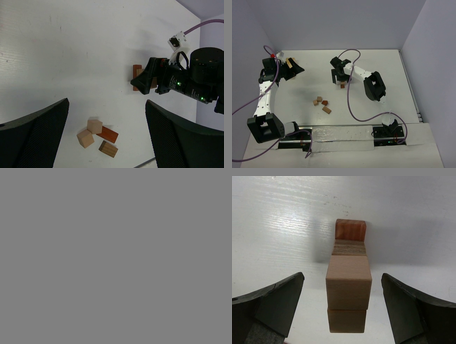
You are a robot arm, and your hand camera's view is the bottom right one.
sideways move to the tower at [348, 281] ... right 0.7 centimeters
